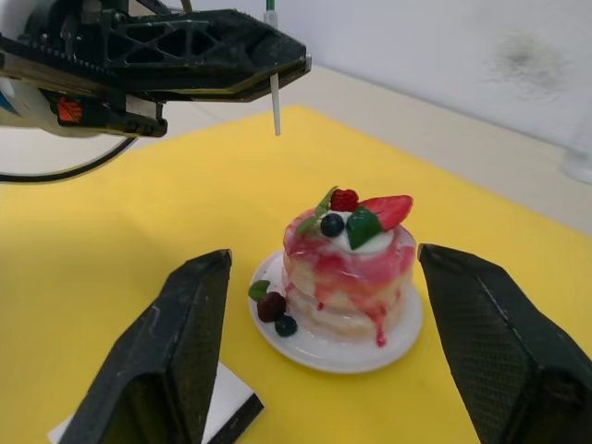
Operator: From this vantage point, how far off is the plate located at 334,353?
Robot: 22.0 centimetres
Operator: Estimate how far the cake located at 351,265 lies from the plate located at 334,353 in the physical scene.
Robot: 5.9 centimetres
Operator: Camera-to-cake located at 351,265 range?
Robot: 20.5 centimetres
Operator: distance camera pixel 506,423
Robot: 6.3 centimetres
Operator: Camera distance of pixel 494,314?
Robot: 6.6 centimetres
